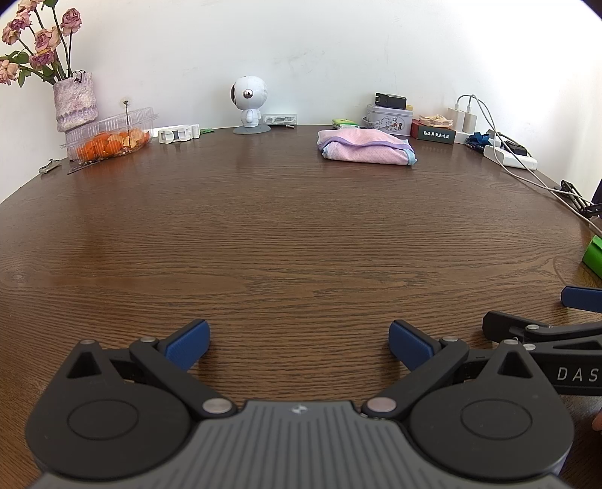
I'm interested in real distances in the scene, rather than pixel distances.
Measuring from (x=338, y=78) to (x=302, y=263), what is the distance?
0.589 metres

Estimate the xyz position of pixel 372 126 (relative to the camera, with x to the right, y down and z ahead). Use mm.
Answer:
(168, -298, 595)

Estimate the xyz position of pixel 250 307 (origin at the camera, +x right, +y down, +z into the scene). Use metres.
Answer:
(-0.032, 0.034, 0.176)

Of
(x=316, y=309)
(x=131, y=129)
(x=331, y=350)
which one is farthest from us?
(x=131, y=129)

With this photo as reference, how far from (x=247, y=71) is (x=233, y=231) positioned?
0.545 metres

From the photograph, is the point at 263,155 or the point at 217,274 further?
the point at 263,155

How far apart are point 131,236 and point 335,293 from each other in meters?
0.204

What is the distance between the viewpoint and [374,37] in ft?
1.713

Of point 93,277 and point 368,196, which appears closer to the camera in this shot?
point 93,277

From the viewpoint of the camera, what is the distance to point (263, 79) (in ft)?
1.945

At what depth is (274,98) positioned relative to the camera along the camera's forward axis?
0.623 metres

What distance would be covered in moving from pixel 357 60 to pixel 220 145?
401 millimetres

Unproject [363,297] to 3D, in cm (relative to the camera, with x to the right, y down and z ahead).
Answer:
(4.2, 2.9, 18.3)

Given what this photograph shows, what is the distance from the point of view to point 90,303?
170mm

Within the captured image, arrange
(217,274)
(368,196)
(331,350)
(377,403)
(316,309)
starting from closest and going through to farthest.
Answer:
1. (377,403)
2. (331,350)
3. (316,309)
4. (217,274)
5. (368,196)

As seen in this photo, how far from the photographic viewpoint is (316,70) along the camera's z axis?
580 mm

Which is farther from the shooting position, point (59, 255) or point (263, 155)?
point (263, 155)

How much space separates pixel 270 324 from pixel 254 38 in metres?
0.675

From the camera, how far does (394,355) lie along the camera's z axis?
14.5cm

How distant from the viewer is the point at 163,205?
29.5cm

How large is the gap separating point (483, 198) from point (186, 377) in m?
0.400

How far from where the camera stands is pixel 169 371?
0.235ft

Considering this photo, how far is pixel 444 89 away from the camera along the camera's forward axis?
1.929 feet
